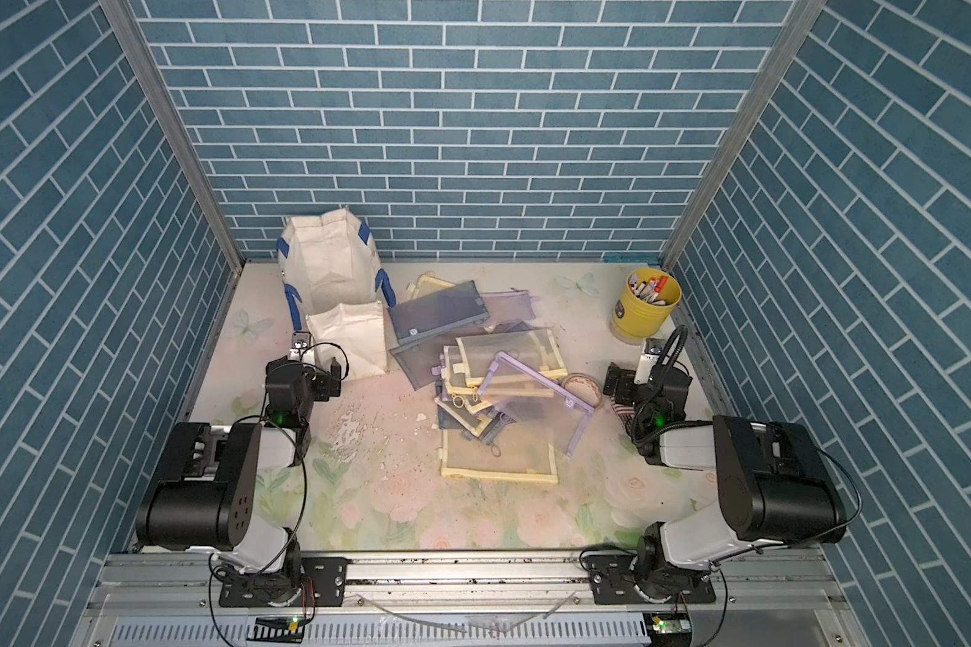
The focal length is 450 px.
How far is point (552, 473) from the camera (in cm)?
86.5
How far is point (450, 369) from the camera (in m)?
0.944
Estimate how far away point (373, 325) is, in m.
0.887
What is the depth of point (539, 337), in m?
1.007
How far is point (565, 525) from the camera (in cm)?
81.6
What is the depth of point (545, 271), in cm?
123.1
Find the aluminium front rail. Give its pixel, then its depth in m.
(553, 584), 0.763 m
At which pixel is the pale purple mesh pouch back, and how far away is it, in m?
(518, 304), 1.126 m
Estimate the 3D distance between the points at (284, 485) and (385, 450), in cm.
20.0
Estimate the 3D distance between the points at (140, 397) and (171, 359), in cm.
12.2
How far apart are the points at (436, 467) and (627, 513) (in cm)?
36.2
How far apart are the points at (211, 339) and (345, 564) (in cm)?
65.0
